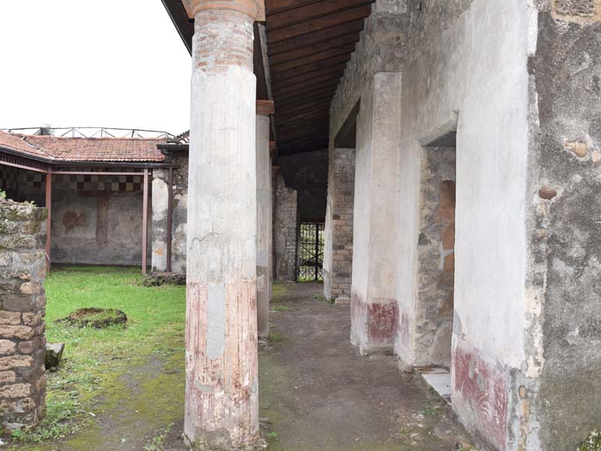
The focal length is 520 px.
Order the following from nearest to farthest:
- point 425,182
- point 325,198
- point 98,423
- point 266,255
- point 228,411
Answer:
1. point 228,411
2. point 98,423
3. point 425,182
4. point 266,255
5. point 325,198

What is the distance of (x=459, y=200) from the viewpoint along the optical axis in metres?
3.76

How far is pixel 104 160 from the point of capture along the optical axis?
14.4 m

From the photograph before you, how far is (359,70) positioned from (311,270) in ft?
33.9

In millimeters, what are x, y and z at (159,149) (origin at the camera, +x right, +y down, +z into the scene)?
(-3851, -2074, 14521)

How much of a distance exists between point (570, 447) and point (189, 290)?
96.6 inches

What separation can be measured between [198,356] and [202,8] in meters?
2.28

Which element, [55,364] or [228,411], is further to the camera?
[55,364]

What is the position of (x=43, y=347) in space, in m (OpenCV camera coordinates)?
(-1.86, 0.89, 3.90)

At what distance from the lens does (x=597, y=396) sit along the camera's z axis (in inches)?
108

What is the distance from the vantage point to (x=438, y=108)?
4.23 meters

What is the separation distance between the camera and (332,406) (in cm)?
427

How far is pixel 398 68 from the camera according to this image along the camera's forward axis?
220 inches

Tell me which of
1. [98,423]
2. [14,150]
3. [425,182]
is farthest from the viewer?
[14,150]

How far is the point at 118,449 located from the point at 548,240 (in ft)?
9.87

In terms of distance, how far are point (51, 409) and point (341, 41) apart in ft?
17.3

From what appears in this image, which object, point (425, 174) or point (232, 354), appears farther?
point (425, 174)

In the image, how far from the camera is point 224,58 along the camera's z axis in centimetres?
343

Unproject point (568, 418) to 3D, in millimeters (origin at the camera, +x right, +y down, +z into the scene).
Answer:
(1460, 1048, 2722)

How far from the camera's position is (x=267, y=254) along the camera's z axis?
24.5 ft

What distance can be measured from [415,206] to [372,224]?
86cm

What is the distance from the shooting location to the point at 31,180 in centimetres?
1694

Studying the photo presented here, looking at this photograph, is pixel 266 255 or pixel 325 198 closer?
pixel 266 255
